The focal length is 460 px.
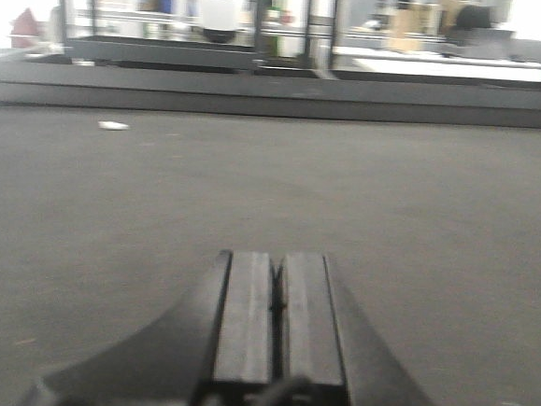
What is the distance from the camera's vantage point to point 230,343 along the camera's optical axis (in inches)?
3.23

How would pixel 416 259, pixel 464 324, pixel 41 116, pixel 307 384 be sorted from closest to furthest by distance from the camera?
pixel 307 384 → pixel 464 324 → pixel 416 259 → pixel 41 116

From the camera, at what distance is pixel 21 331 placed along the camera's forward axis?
316mm

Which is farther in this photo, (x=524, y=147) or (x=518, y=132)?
(x=518, y=132)

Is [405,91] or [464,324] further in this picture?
[405,91]

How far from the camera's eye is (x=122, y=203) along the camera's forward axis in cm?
51.7

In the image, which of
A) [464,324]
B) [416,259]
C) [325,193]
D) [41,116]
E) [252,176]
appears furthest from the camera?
[41,116]

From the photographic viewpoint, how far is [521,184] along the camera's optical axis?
26.28 inches

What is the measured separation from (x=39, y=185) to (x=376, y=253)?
0.393 m

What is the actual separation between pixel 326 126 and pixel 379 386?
85.7cm

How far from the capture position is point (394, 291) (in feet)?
1.295

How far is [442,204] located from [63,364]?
1.496 feet

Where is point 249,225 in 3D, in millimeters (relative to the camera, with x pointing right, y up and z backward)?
(-23, -24, -488)

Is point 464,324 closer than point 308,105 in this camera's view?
Yes

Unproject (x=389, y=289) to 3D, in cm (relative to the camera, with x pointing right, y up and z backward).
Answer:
(10.1, -7.4, -39.7)

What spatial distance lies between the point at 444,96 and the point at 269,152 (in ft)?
1.466

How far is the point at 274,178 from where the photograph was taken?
622 millimetres

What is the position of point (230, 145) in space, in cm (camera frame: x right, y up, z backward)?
(-6.5, 9.4, -74.7)

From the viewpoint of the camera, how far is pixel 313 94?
935mm

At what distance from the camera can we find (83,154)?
0.656m

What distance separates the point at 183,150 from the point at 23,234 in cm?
30.6

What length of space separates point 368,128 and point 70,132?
54.4 cm

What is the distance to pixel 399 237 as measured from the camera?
488mm
